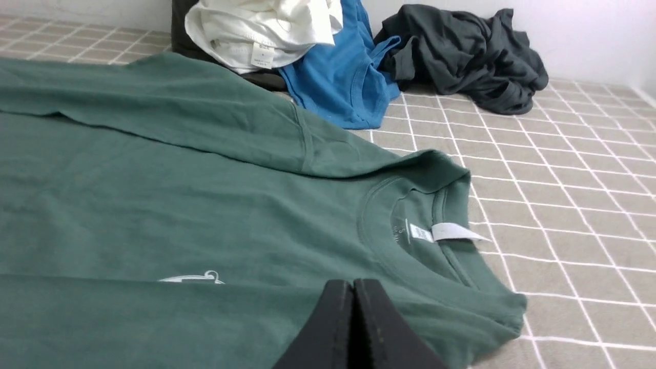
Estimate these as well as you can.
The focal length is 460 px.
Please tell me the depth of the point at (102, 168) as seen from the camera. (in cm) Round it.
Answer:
About 40 cm
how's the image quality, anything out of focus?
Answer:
Lighting is even and the green cloth is reasonably sharp, but the dark gripper at the bottom looks blurry.
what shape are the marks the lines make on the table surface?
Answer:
rectangular grid
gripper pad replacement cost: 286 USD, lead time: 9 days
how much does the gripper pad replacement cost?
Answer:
The gripper pad replacement costs 286 USD.
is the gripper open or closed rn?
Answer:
looks closed
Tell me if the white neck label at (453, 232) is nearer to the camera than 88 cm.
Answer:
Yes
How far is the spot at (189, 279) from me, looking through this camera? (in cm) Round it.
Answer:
About 31 cm
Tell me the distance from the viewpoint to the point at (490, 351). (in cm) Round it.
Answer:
About 30 cm
